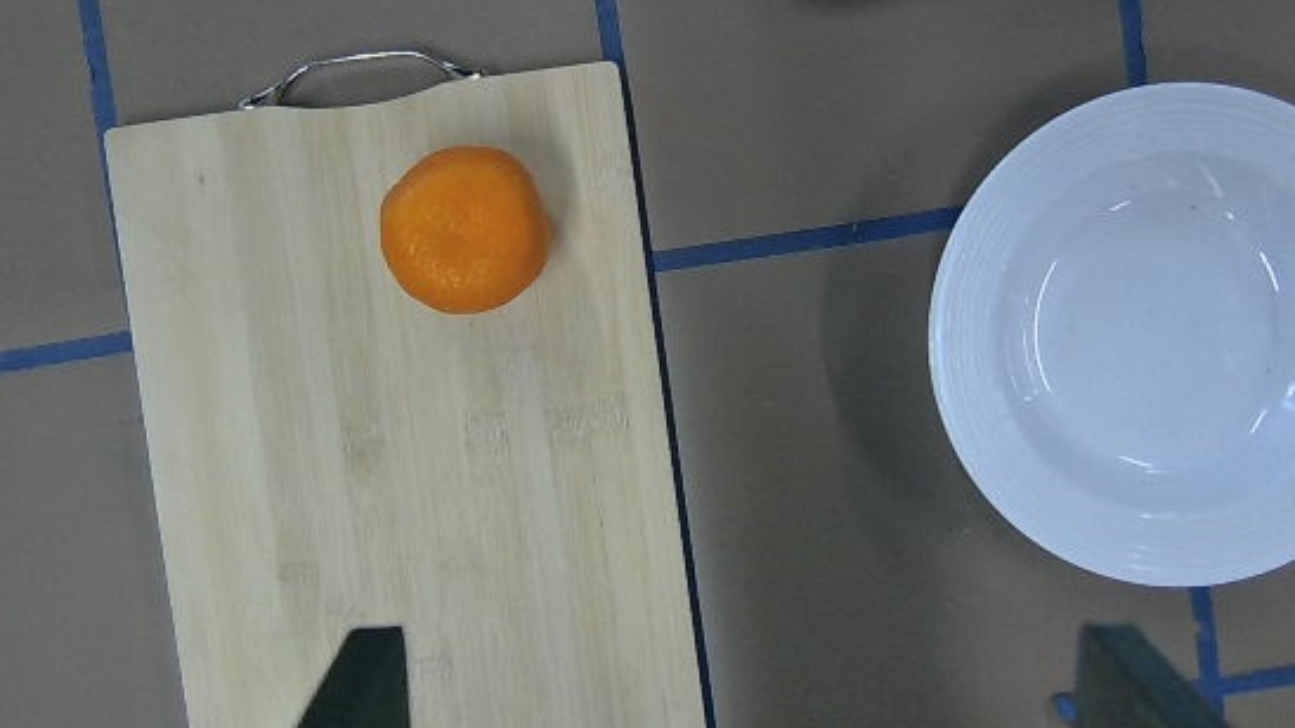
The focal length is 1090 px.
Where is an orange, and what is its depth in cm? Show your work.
Position in the image: (464, 221)
Opposite edges: (427, 156), (501, 304)
Span in pixels = √((501 - 427)² + (304 - 156)²) = 165 px
Actual span ≈ 6.9 cm
Distance from the camera = focal length · actual span / span in pixels = 1090 · 6.9 / 165 = 45.6 cm
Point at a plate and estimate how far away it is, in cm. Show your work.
Position in the image: (1156, 310)
Opposite edges: (1154, 86), (1154, 582)
Span in pixels = 582 - 86 = 496 px
Actual span ≈ 22.3 cm
Distance from the camera = focal length · actual span / span in pixels = 1090 · 22.3 / 496 = 49.0 cm
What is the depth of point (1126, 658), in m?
0.135
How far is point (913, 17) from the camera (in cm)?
51.3
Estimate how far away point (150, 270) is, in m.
0.518
